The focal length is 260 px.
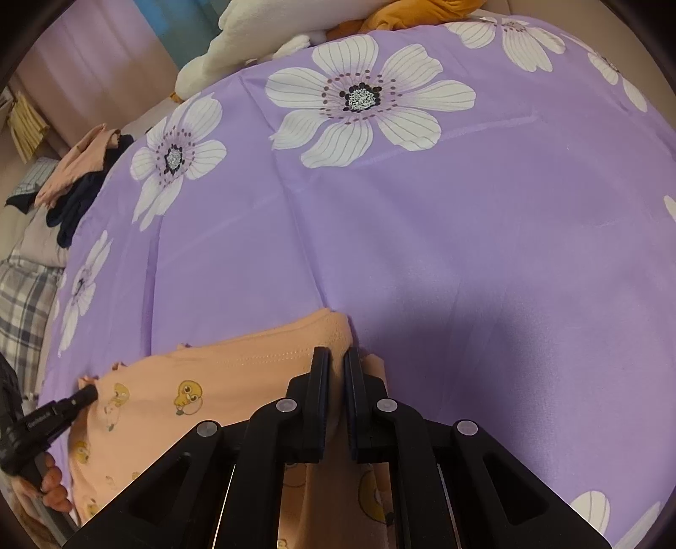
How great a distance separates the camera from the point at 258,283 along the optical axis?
161 millimetres

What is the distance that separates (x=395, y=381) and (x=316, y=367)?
0.120 feet

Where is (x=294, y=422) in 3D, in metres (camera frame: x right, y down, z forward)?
(-0.013, 0.040, 0.072)

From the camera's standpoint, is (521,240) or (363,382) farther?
(521,240)

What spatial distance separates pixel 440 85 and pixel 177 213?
0.34m

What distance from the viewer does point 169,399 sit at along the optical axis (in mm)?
130

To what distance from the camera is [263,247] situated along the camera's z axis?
175mm

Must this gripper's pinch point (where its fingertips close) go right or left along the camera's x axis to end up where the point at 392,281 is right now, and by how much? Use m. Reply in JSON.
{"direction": "right", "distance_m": 0.027}

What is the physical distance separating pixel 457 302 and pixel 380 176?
105 mm

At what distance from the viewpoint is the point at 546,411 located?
0.255 ft

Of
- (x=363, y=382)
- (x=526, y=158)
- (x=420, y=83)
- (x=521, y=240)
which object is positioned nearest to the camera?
(x=363, y=382)

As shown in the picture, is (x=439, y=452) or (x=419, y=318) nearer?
(x=439, y=452)

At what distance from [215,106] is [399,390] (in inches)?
15.97

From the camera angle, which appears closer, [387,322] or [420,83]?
[387,322]

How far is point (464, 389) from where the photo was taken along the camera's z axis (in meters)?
0.10

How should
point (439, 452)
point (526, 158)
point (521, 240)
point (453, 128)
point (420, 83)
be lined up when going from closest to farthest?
point (439, 452) → point (521, 240) → point (526, 158) → point (453, 128) → point (420, 83)

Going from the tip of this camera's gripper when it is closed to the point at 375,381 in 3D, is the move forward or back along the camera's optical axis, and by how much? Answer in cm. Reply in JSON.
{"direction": "back", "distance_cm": 3.6}

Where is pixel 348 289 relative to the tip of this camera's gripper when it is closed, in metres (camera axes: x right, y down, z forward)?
(0.005, -0.037, 0.008)

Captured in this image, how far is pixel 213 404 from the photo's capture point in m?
0.12

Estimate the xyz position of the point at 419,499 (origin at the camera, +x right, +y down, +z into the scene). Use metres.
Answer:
(0.018, 0.046, 0.042)

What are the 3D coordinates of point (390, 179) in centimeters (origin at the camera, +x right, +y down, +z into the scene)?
(3.6, -7.7, 16.6)

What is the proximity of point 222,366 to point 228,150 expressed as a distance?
0.937 feet

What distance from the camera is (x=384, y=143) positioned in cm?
19.0

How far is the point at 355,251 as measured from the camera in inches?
5.76

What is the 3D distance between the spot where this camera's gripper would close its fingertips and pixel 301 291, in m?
0.04

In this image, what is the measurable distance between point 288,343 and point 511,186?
0.551 feet

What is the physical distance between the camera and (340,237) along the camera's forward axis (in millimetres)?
154
